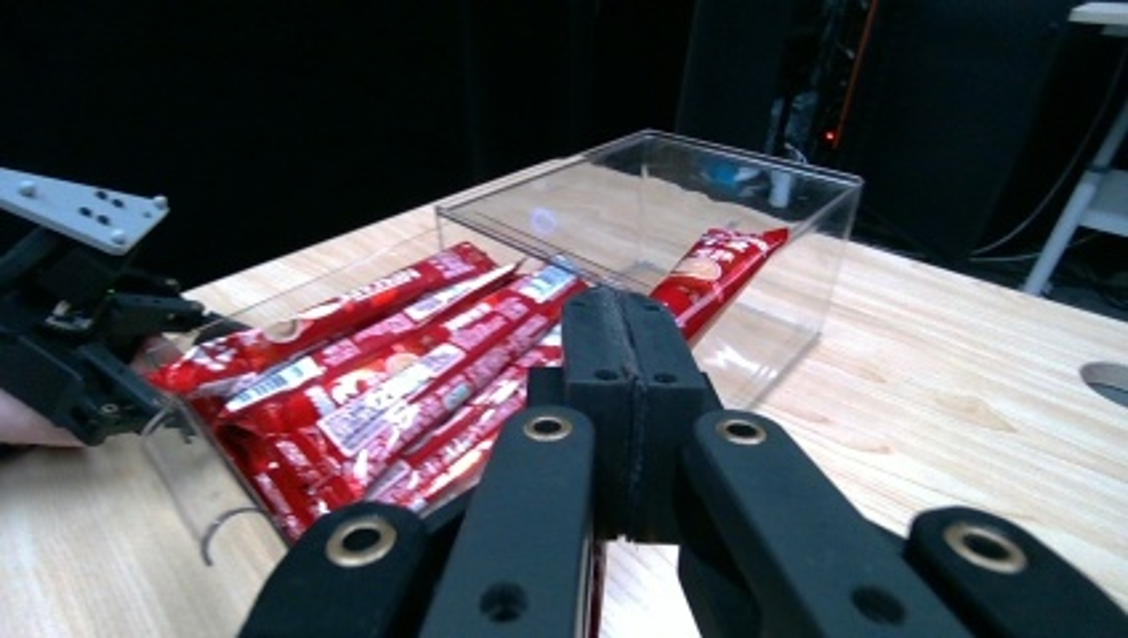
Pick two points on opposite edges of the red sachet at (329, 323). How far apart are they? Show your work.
Actual size: about 14.1 cm
Edges: (165, 387), (490, 261)
Apparent size = sqrt((490 - 165)^2 + (387 - 261)^2) = 349 px
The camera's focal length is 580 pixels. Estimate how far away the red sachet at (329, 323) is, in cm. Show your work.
Distance = focal length * actual size / apparent size = 580 * 14.1 / 349 = 23.4 cm
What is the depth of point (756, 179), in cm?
37.0
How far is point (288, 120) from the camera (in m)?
1.071
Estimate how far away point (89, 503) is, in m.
0.285
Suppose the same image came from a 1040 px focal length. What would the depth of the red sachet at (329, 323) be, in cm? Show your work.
Distance = focal length * actual size / apparent size = 1040 * 14.1 / 349 = 42.0 cm
